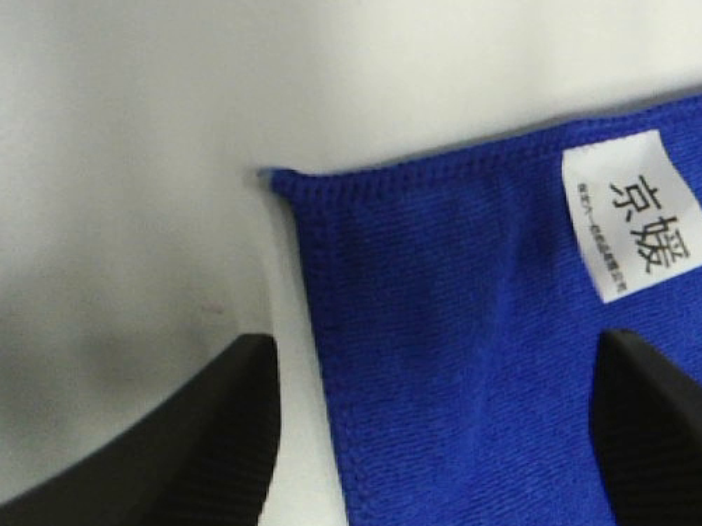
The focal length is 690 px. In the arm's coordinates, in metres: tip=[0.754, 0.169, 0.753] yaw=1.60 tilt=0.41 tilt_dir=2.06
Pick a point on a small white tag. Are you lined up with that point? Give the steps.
Small white tag: at (636, 216)
Where the gripper would land: (401, 347)
Offset right in the picture: about 0.050 m
Offset up in the picture: about 0.026 m
Picture right, in the arm's axes = (cos(yaw), sin(yaw)) = (cos(1.60), sin(1.60)) = (-0.029, 1.000)
Picture up, in the arm's axes = (-sin(yaw), cos(yaw)) = (-1.000, -0.029)
Move = offset right * picture right + offset up * picture up = 0.050 * (-0.029, 1.000) + 0.026 * (-1.000, -0.029) = (-0.027, 0.049) m
Goal = tip + move = (0.754, 0.169) + (-0.027, 0.049) = (0.727, 0.218) m
Length of the move = sqrt((-0.027)^2 + 0.049^2) = 0.056 m
Lined up (within 0.02 m)? 0.056 >= 0.02, so no
